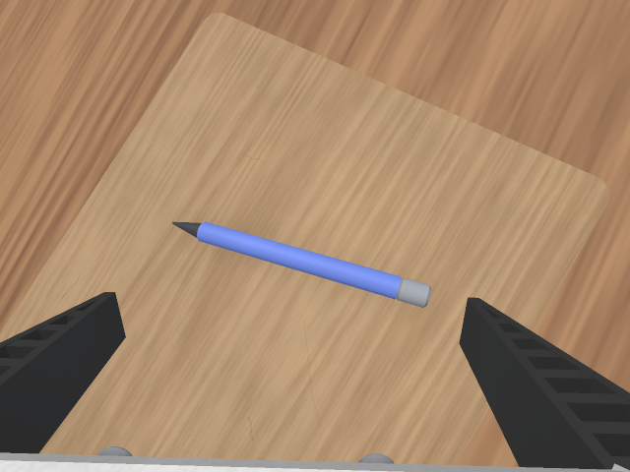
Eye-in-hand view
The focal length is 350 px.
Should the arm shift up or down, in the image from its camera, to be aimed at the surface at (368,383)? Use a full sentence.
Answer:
Per the wrist feed, pointing the jaws at the surface at (368,383) needs a move down.
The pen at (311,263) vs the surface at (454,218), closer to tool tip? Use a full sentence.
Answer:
Between the pen at (311,263) and the surface at (454,218), my fingertips are closest to the pen at (311,263).
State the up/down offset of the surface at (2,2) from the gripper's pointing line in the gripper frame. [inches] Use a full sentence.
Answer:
From the hand camera's perspective, the surface at (2,2) is offset from the gripper centerline by 5 in up.
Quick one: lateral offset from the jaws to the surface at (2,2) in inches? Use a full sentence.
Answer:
I need to move sideways to line up with the surface at (2,2), and the move is 9 in to the left.
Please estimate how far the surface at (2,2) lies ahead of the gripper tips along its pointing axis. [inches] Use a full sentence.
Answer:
Only counting the approach direction, the surface at (2,2) is forward of the fingertip plane by 8 in.
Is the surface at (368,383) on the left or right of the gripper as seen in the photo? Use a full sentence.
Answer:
The side of the gripper that the surface at (368,383) is on is the right.
